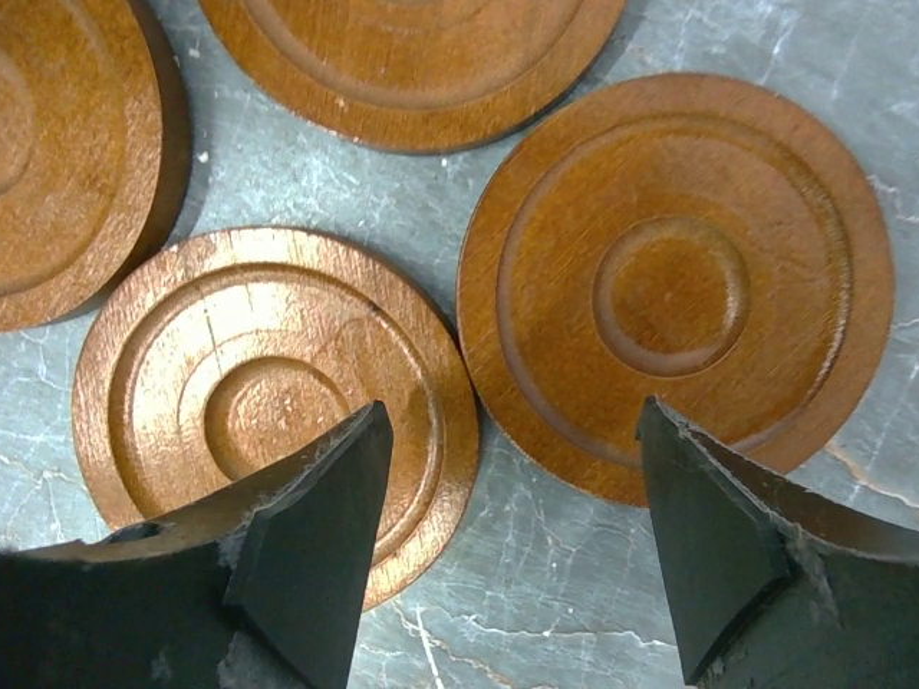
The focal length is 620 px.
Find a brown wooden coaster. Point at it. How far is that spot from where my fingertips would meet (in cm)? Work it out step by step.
Where the fingertips would meet: at (514, 416), depth ≈ 15.0 cm
Brown wooden coaster: at (678, 254), depth ≈ 15.9 cm
Ahead = object depth - fingertip depth = 15.9 - 15.0 = 0.9 cm
Right of the fingertips ≈ 4.2 cm
Down from the fingertips ≈ -4.0 cm
Straight-line distance = √(ahead² + right² + down²) = √(0.9² + 4.2² + (-4.0)²) = 5.9 cm
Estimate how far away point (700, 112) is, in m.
0.149
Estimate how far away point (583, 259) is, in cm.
15.7
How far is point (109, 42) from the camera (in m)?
0.148
